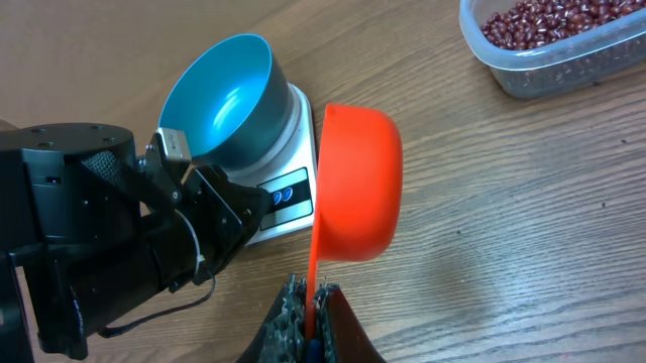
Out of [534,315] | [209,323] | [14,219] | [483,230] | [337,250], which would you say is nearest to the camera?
[337,250]

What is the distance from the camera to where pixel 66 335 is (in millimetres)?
188

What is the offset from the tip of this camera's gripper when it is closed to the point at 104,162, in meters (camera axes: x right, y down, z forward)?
(-0.112, -0.044, 0.074)

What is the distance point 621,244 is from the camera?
218mm

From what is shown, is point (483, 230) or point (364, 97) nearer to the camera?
point (483, 230)

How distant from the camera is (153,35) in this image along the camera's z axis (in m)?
0.62

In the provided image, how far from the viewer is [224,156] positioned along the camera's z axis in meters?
0.34

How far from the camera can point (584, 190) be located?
0.24m

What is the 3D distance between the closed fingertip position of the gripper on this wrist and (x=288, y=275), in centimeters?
24.9

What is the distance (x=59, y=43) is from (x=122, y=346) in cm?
57.6

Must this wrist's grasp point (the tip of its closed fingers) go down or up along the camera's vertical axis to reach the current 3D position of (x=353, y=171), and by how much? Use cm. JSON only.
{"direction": "up", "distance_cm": 3.7}

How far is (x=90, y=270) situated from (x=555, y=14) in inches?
15.15

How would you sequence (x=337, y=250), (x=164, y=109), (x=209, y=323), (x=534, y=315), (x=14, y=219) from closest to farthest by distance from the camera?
1. (x=337, y=250)
2. (x=14, y=219)
3. (x=534, y=315)
4. (x=209, y=323)
5. (x=164, y=109)

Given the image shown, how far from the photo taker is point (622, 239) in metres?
0.22

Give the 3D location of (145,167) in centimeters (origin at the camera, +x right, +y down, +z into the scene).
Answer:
(-15.7, -1.1, 29.4)

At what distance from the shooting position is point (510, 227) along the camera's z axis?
255 millimetres

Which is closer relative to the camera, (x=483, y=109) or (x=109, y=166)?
(x=109, y=166)

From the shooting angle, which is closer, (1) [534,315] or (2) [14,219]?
(2) [14,219]

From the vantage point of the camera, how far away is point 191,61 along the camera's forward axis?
67.1 centimetres

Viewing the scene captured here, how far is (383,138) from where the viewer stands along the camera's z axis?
9.7 centimetres

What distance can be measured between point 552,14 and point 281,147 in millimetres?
277

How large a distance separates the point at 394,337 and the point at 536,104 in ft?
0.77

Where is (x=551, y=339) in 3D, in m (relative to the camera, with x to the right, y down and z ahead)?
(0.153, 0.105, 0.214)

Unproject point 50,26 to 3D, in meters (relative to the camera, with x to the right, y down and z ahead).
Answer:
(-0.493, -0.281, 0.595)

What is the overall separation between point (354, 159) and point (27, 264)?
19.0 cm

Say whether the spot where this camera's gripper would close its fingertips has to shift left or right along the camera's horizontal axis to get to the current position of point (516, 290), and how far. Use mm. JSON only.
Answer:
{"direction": "right", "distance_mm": 142}

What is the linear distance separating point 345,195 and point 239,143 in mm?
256
